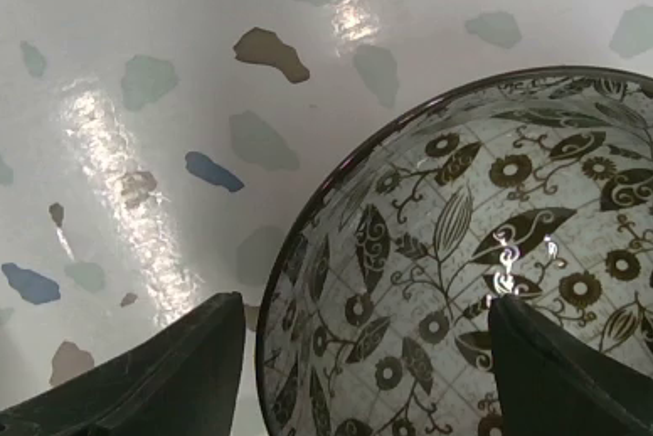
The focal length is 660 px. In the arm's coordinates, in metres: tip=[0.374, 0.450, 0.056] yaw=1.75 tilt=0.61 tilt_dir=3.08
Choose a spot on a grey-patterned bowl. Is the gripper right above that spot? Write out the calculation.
Grey-patterned bowl: at (586, 191)
Spot straight below the gripper: (352, 275)
Offset right in the image ~ 0.060 m
Offset up in the image ~ 0.020 m
Image right, in the arm's axes = (cos(yaw), sin(yaw)) = (cos(1.75), sin(1.75)) = (-0.178, 0.984)
Image up, in the arm's axes = (-sin(yaw), cos(yaw)) = (-0.984, -0.178)
Move = offset right * image right + offset up * image up = 0.060 * (-0.178, 0.984) + 0.020 * (-0.984, -0.178) = (-0.030, 0.055) m
Target = tip + move = (0.374, 0.450) + (-0.030, 0.055) = (0.344, 0.505) m
Length of the move = sqrt((-0.030)**2 + 0.055**2) = 0.063 m
Lined up (within 0.02 m)? 0.063 >= 0.02, so no
